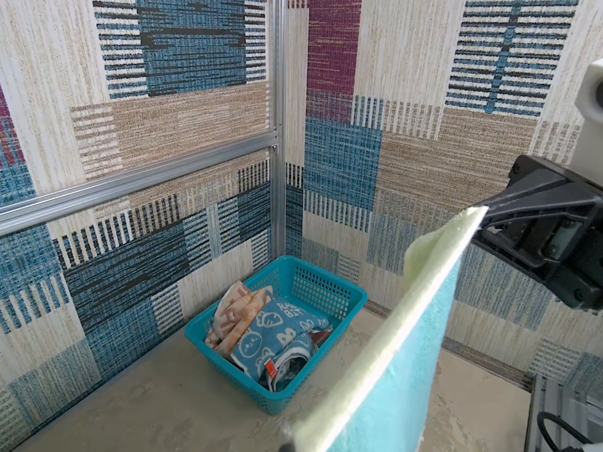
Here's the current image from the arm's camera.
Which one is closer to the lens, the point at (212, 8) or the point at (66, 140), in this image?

The point at (66, 140) is nearer the lens.

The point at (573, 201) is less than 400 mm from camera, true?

yes

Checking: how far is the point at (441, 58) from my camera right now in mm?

Roughly 639 mm.

